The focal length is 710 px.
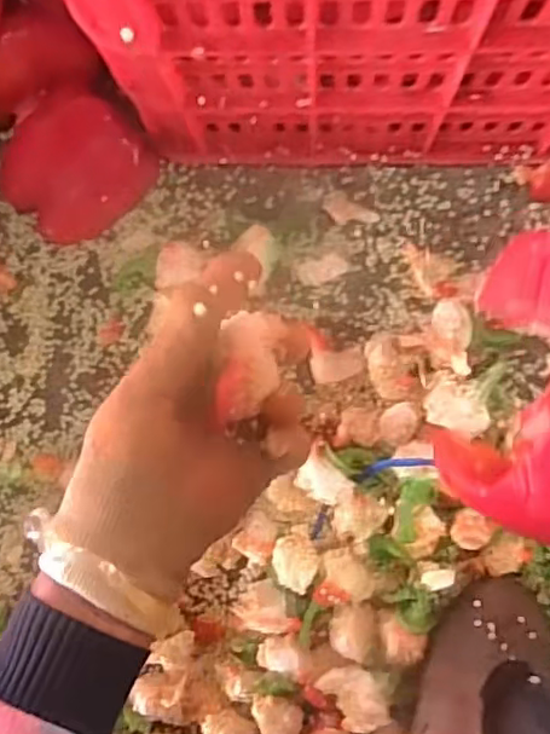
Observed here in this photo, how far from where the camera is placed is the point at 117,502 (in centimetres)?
28.9

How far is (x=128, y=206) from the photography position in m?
0.58

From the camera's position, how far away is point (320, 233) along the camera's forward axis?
568 mm

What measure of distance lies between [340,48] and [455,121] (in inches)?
5.46

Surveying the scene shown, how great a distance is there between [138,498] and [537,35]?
1.033 ft

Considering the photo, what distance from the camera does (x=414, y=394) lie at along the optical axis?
549mm

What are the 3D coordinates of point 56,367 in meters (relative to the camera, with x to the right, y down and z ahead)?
(-0.182, 0.004, 0.577)

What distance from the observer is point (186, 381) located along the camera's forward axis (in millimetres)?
309

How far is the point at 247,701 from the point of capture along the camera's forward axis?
53.2cm

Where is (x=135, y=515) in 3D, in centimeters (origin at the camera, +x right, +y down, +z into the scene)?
(-6.0, 6.5, 29.1)

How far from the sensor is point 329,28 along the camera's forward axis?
0.40 metres

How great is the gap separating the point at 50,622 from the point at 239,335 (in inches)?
5.96

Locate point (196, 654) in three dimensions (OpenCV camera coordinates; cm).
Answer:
(-6.5, 23.9, 54.7)

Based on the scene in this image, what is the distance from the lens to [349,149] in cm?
55.5

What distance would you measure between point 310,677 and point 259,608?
66 millimetres

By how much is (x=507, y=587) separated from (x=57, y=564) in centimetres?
35.8

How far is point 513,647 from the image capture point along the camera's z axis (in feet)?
1.65

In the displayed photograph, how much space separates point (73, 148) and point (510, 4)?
322 millimetres
